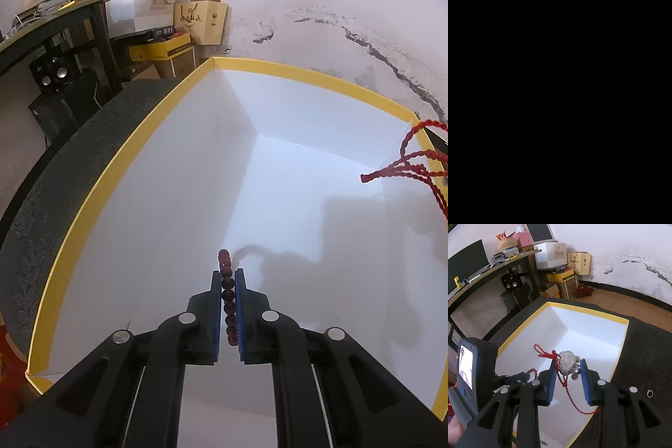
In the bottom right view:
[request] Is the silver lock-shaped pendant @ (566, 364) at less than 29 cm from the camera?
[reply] Yes
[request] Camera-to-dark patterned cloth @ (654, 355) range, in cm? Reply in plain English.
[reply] It's roughly 22.0 cm from the lens.
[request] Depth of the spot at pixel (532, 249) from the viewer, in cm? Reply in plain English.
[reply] Around 94.6 cm.
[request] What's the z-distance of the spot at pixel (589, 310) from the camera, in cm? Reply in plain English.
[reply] Around 24.6 cm.
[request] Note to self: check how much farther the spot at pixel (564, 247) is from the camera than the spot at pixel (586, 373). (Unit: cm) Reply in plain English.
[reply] 93.5 cm.
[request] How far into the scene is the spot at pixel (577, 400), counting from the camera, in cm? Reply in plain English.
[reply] The spot at pixel (577, 400) sits about 21.0 cm away.
